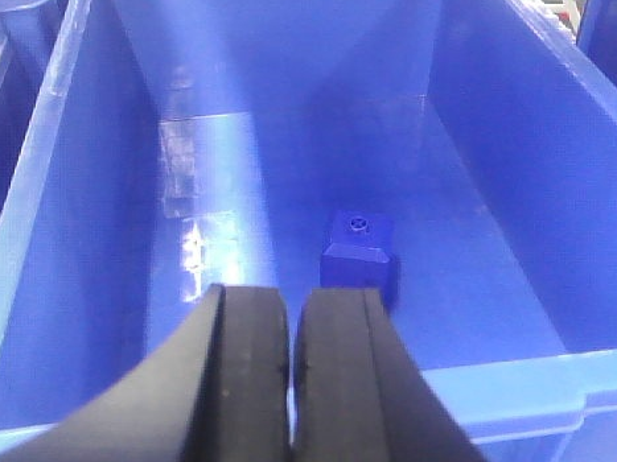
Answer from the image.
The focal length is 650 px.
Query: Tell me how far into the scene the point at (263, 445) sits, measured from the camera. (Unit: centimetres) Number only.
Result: 8.3
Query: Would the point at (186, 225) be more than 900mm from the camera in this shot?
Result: no
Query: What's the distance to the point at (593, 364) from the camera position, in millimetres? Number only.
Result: 262
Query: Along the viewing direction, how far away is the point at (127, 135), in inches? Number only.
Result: 22.5
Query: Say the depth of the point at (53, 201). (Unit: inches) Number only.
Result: 13.8
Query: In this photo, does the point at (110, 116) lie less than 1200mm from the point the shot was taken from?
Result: yes
